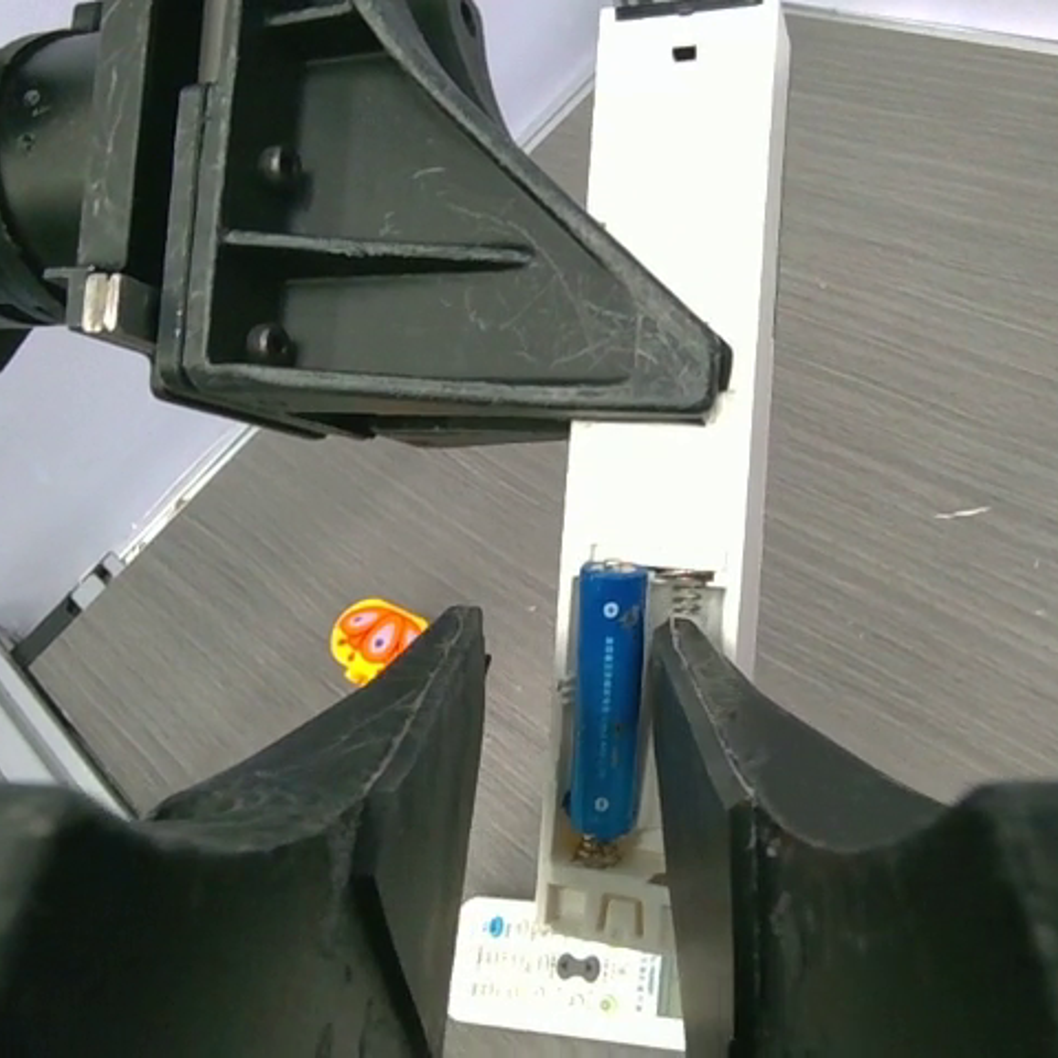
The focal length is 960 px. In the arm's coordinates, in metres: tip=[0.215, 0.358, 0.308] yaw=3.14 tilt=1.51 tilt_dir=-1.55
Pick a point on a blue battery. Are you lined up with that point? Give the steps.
Blue battery: pixel (609, 594)
Where the gripper would land if lowered vertically: (565, 640)
Gap right in the image ≈ 0.009 m
Gap up in the image ≈ 0.003 m
Image right, in the arm's axes = (cos(yaw), sin(yaw)) = (cos(3.14), sin(3.14)) = (-1.000, 0.002)
Image up, in the arm's axes = (-sin(yaw), cos(yaw)) = (-0.002, -1.000)
Move = gap right × image right + gap up × image up = 0.009 × (-1.000, 0.002) + 0.003 × (-0.002, -1.000) = (-0.009, -0.003) m
Goal = tip + move = (0.215, 0.358) + (-0.009, -0.003) = (0.206, 0.355) m
Length of the move = √((-0.009)² + (-0.003)²) = 0.009 m
Lined up (within 0.02 m)? 0.009 < 0.02, so yes
